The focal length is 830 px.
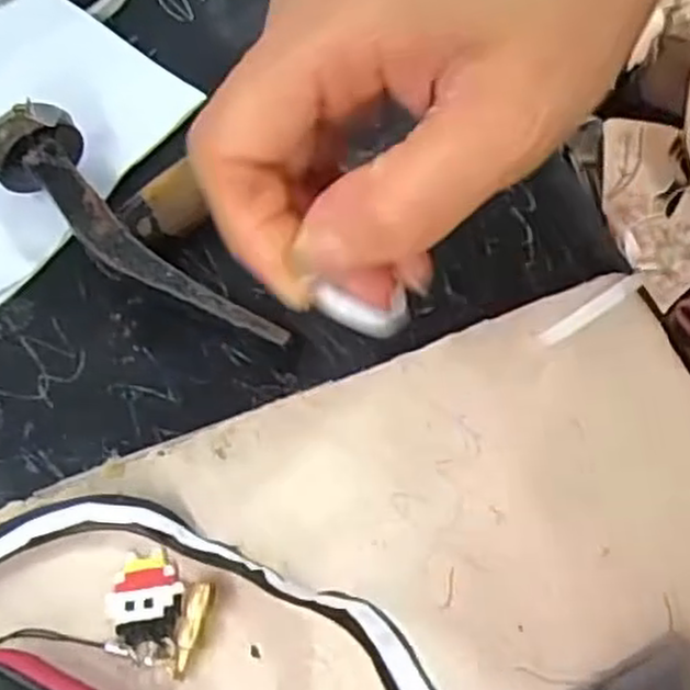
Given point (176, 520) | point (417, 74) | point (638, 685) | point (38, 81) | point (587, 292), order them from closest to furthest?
point (417, 74) < point (638, 685) < point (176, 520) < point (587, 292) < point (38, 81)

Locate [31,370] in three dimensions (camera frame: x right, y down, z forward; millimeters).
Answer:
(-113, 9, 295)

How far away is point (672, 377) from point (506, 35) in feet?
0.421

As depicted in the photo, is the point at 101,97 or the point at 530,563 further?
the point at 101,97

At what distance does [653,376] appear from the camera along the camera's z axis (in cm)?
24.9

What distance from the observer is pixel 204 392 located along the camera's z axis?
11.29 inches

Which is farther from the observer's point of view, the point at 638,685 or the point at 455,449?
the point at 455,449

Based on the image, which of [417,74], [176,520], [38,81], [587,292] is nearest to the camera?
[417,74]

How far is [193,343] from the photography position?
0.294m

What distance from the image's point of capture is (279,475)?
0.247 meters

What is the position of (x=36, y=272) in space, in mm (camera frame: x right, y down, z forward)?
(-117, -28, 311)

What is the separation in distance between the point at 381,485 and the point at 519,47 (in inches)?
5.10

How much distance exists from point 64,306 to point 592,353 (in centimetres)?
18.8

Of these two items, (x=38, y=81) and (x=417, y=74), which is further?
(x=38, y=81)

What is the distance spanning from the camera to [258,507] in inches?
9.57

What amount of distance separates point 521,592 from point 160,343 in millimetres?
148

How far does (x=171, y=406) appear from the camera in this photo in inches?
11.23

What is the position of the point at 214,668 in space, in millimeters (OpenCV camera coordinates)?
(-36, 88, 227)

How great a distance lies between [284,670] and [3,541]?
0.085 meters

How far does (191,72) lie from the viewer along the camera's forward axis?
34.5 centimetres

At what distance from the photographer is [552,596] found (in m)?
0.227

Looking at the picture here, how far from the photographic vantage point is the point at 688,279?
3.292 feet

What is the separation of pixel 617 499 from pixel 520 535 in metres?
0.030
